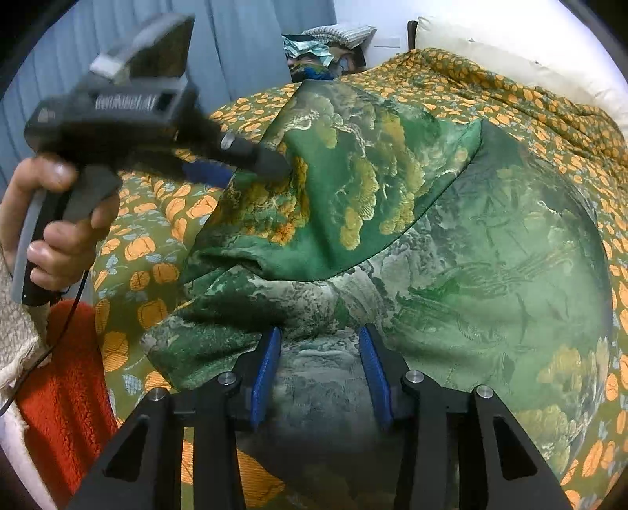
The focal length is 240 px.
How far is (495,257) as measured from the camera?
0.419 ft

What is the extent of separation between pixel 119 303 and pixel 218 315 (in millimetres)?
181

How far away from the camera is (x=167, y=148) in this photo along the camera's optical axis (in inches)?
3.72

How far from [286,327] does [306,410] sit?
0.147 ft

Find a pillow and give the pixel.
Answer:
[491,47]

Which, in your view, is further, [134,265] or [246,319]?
[134,265]

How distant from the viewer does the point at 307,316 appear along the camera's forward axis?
120mm

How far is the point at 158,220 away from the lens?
0.296 m

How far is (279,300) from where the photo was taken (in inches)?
4.57

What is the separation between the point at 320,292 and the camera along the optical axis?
123 millimetres

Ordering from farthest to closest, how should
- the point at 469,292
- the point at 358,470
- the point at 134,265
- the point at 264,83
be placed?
the point at 264,83 > the point at 134,265 > the point at 469,292 > the point at 358,470

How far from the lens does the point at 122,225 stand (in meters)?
0.295

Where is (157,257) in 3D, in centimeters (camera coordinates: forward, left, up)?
(24.0, 18.2, 2.0)

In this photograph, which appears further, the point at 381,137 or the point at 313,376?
the point at 381,137

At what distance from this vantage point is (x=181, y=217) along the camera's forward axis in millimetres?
278

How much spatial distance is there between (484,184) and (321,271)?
0.148m

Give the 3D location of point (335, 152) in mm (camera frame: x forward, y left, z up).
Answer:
(140, -13, 77)

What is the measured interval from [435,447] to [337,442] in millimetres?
41
